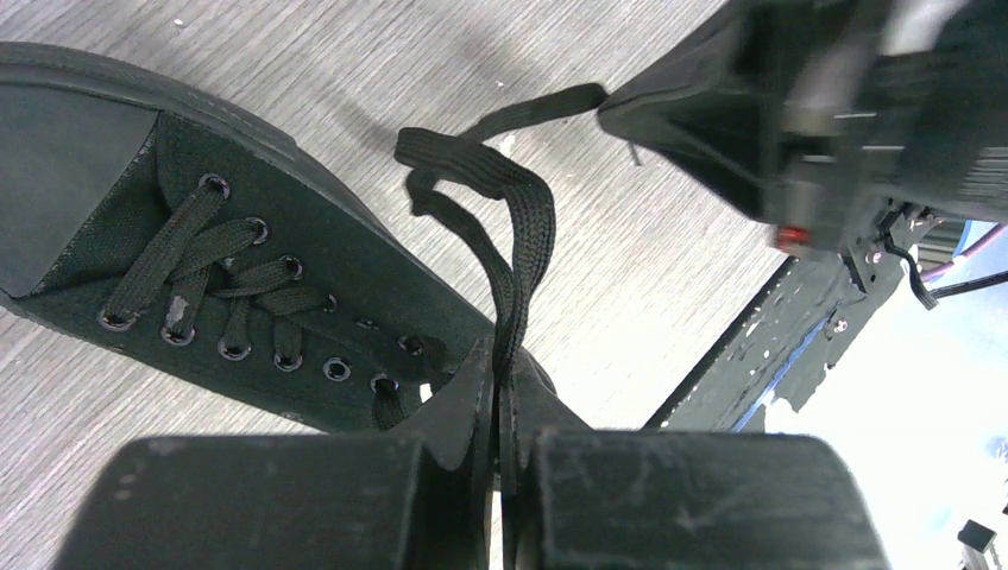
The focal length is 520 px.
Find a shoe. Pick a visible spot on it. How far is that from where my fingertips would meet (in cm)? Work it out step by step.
Where the fingertips would meet: pixel (493, 349), depth ~ 14.9 cm
Shoe: pixel (197, 254), depth ~ 15.3 cm
Forward = object depth - fingertip depth = 15.3 - 14.9 = 0.4 cm
Right of the fingertips ~ -8.8 cm
Down from the fingertips ~ -2.8 cm
Straight-line distance = sqrt(forward**2 + right**2 + down**2) = sqrt(0.4**2 + (-8.8)**2 + (-2.8)**2) = 9.2 cm
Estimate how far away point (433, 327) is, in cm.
19.8
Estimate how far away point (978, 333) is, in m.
0.497
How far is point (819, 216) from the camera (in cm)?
14.1
